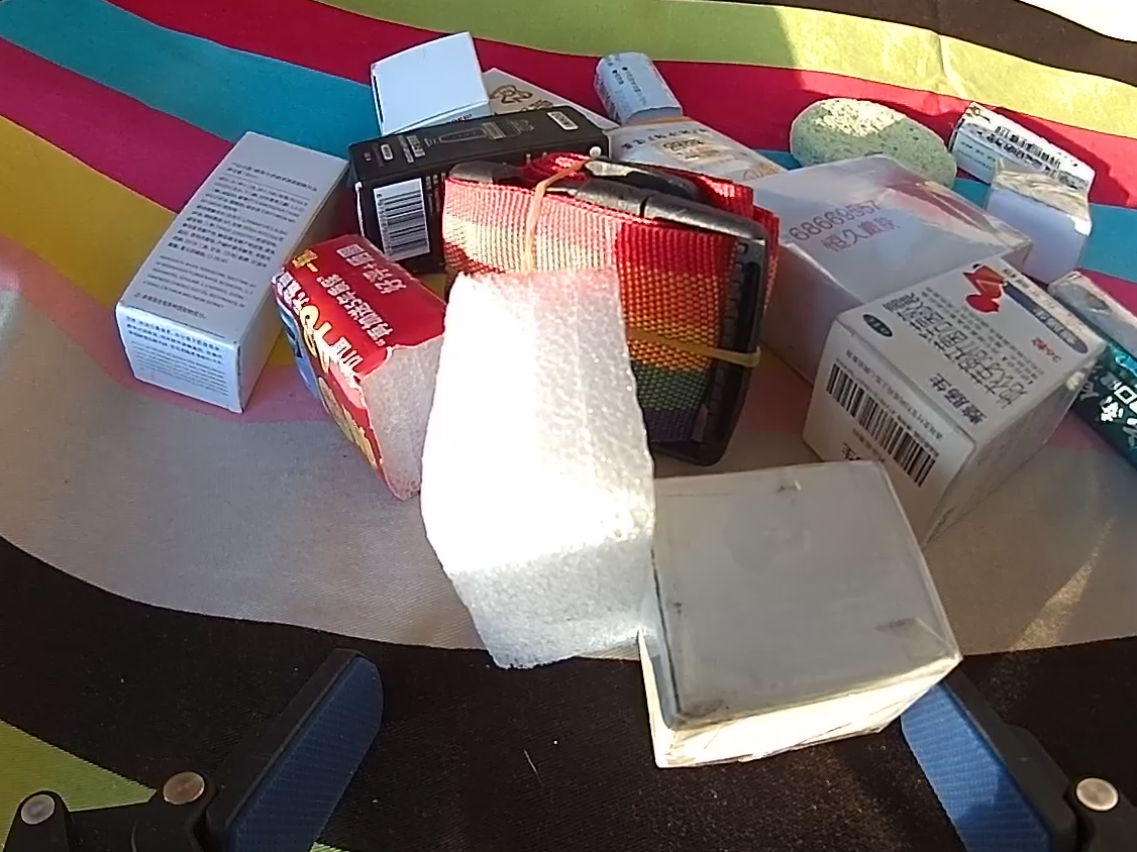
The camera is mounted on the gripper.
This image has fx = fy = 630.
If the white foam block at (536, 463) and the green sponge are sorted by x with reverse=False, which ends up last, the white foam block at (536, 463) or the green sponge? Return JSON. -> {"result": "the green sponge"}
Which piece, right or left, would the white foam block at (536, 463) land in if the picture were sliced top to bottom at a point between the green sponge and the white foam block at (536, 463)? Return JSON. -> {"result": "left"}
Would the white foam block at (536, 463) lead if the white foam block at (536, 463) and the green sponge got reeled in toward the camera together? Return JSON. -> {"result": "yes"}
